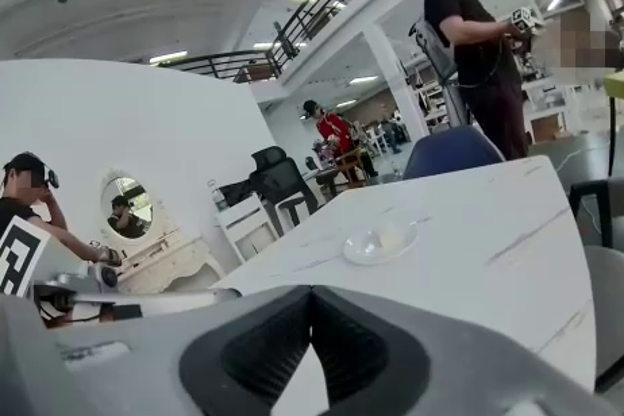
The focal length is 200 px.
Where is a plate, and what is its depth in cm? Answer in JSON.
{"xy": [378, 238], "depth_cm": 39.2}
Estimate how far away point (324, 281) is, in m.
0.34
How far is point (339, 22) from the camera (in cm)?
266.8
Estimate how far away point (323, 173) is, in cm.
181.7
